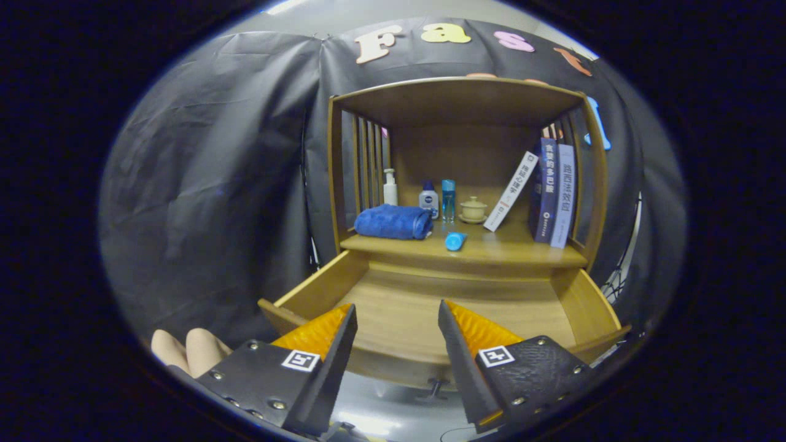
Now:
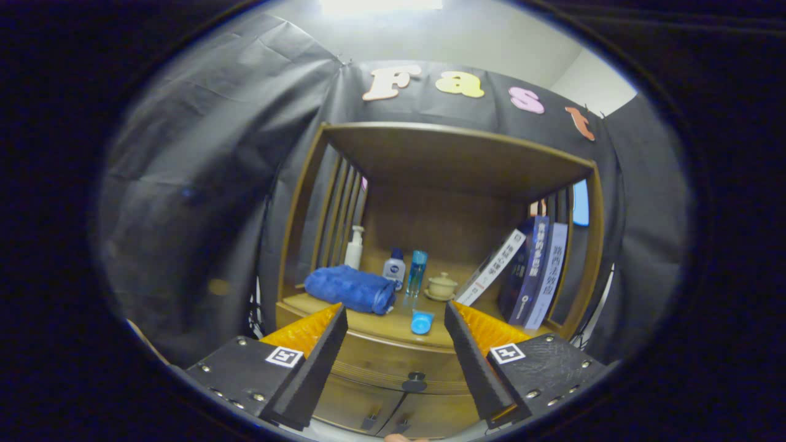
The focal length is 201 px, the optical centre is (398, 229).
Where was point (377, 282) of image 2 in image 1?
[414, 211]
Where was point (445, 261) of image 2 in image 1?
[472, 185]
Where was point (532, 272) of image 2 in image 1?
[548, 189]
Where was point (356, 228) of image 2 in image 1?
[387, 171]
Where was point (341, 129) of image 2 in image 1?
[348, 96]
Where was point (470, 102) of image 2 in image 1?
[460, 47]
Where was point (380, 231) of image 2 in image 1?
[409, 168]
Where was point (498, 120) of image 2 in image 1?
[492, 59]
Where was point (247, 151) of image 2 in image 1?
[270, 135]
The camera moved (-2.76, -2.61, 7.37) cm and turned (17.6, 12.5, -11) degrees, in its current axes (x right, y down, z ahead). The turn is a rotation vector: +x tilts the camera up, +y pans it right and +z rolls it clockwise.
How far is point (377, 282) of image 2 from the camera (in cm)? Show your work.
Same point in image 1: (414, 211)
Lens distortion: too large to triangulate
Depth by eye: about 39.3 cm
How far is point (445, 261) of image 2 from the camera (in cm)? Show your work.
Same point in image 1: (472, 185)
Lens distortion: too large to triangulate
Depth by eye: about 59.9 cm
